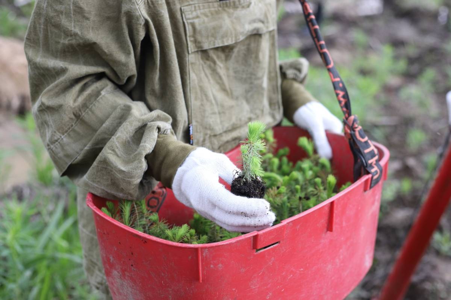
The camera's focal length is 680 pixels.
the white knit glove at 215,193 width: 94 mm.
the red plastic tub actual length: 444 mm.
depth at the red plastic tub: 1052 mm.
